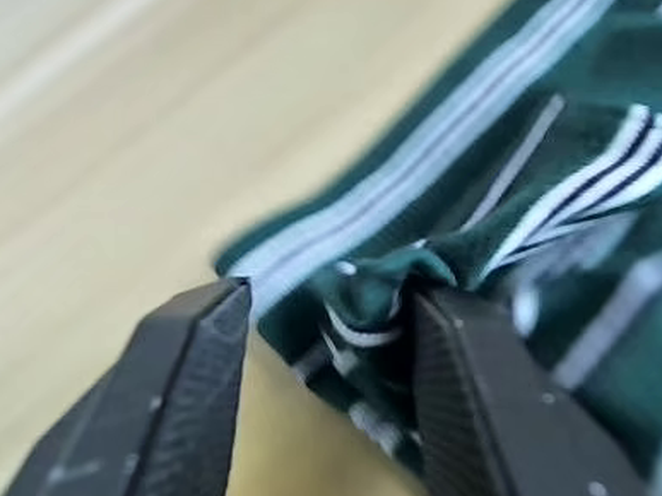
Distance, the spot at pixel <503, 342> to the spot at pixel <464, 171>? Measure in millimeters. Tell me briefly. The spot at pixel <503, 342> and the spot at pixel <464, 171> are 56 mm apart.
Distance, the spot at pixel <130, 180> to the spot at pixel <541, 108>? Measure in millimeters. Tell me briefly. The spot at pixel <130, 180> and the spot at pixel <541, 108> are 102 mm apart.
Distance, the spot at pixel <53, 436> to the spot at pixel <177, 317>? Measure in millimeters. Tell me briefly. The spot at pixel <53, 436> and the spot at pixel <177, 317> are 20 mm apart.
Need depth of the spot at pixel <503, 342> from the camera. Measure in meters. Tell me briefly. The spot at pixel <503, 342> lies at roughly 0.065 m from the camera.
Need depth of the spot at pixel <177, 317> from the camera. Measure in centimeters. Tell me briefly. The spot at pixel <177, 317> sits 6.8 cm from the camera.
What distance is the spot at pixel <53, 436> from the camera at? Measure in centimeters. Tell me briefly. Looking through the camera, the spot at pixel <53, 436> is about 5.4 cm away.
